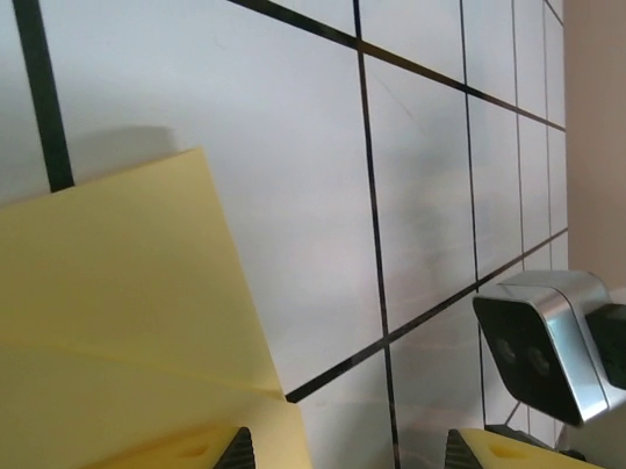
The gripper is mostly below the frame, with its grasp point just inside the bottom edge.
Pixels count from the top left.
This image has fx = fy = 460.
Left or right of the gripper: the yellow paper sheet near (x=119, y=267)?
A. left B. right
A

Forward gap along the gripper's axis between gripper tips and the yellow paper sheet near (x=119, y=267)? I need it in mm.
5 mm.

